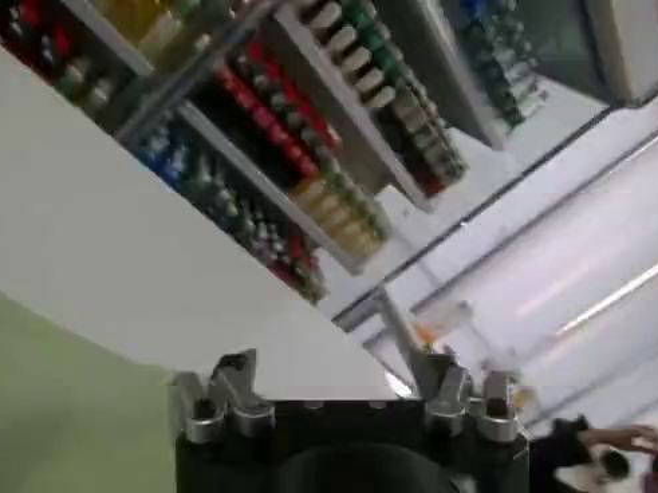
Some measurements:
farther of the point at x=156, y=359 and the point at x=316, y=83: The point at x=316, y=83.
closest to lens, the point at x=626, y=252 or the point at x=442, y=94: The point at x=442, y=94.
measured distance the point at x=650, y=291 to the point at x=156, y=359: 3.88 metres.
